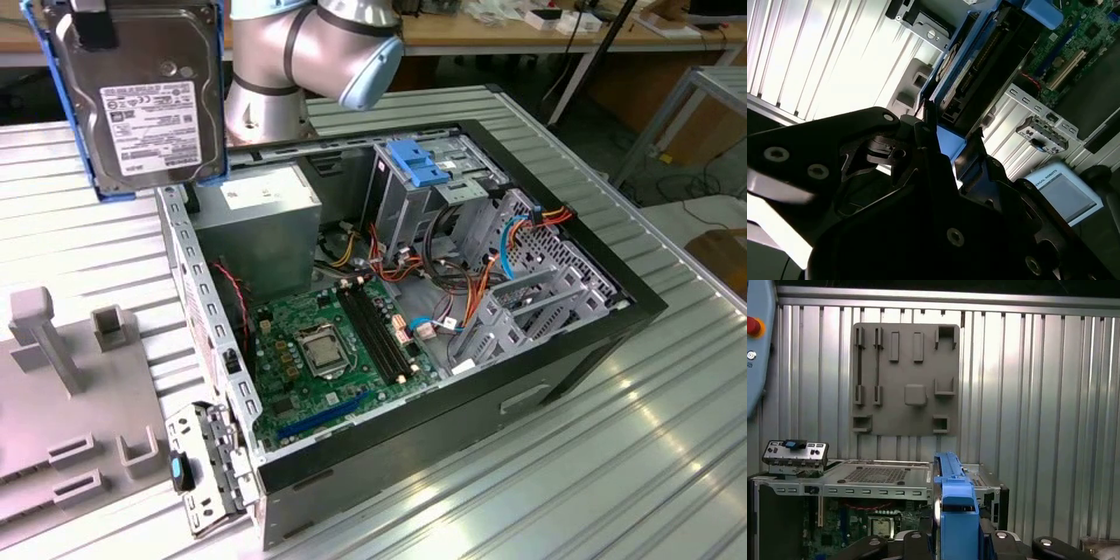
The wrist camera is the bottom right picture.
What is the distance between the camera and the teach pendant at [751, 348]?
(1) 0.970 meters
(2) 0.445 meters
(2) 0.445 meters
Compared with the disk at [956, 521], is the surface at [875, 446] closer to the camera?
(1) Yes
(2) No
(2) No
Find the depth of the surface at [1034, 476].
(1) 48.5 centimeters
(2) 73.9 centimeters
(1) 48.5 centimeters
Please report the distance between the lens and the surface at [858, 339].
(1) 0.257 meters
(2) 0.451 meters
(2) 0.451 meters
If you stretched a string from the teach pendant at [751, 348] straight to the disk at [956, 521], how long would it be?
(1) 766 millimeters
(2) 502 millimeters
(2) 502 millimeters
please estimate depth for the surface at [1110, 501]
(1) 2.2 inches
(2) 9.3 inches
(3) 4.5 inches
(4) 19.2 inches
(4) 19.2 inches
